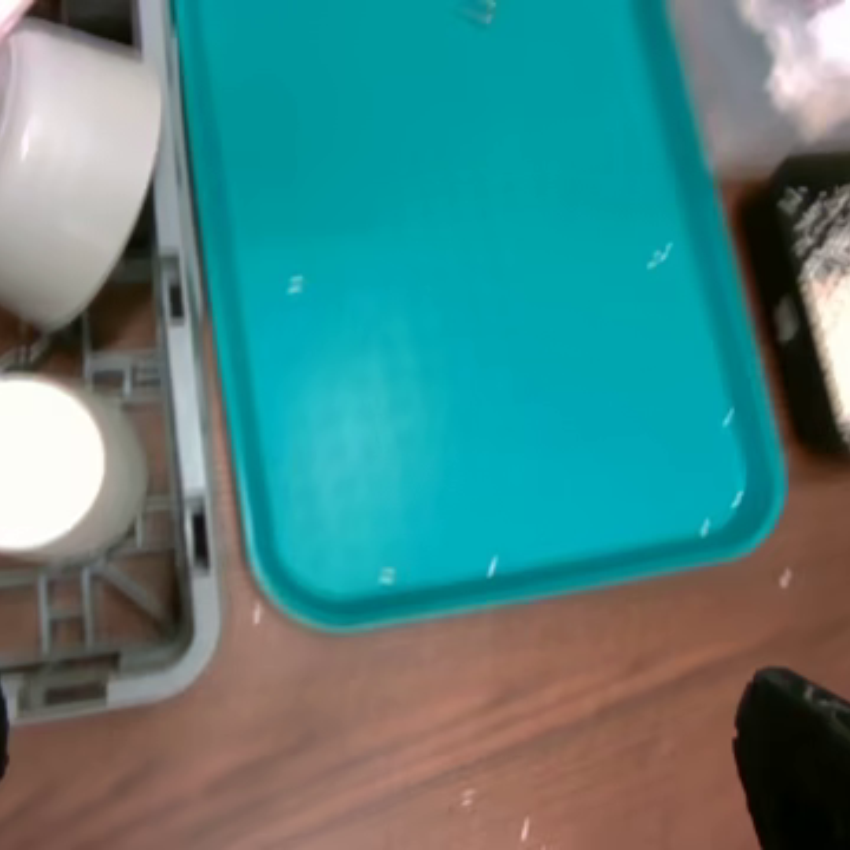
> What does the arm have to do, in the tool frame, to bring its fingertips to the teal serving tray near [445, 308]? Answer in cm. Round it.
right: 4 centimetres, then down: 6 centimetres, then forward: 34 centimetres
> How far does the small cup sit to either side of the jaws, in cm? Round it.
left: 11 centimetres
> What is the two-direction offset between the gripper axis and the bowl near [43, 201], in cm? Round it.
left: 12 centimetres, then up: 3 centimetres
